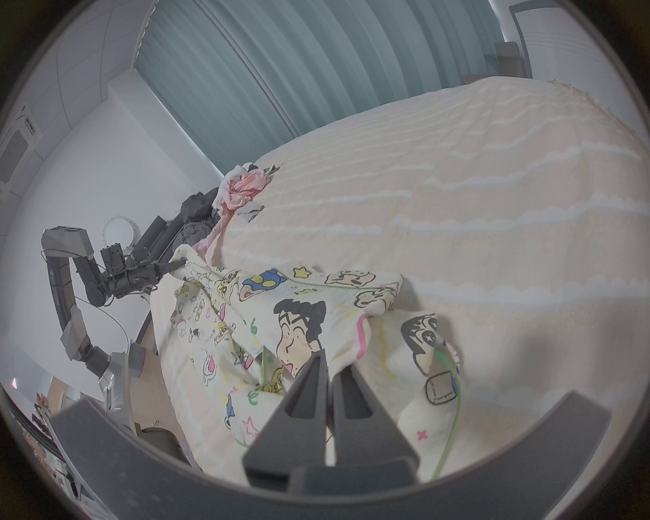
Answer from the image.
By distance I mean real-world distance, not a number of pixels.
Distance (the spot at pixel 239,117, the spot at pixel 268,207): 171.9 cm
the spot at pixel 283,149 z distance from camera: 108.2 cm
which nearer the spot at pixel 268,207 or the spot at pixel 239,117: The spot at pixel 268,207
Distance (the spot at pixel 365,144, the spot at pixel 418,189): 32.1 cm
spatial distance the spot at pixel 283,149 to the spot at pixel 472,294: 131.7 cm
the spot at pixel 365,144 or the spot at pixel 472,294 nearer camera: The spot at pixel 472,294
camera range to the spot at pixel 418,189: 22.6 cm
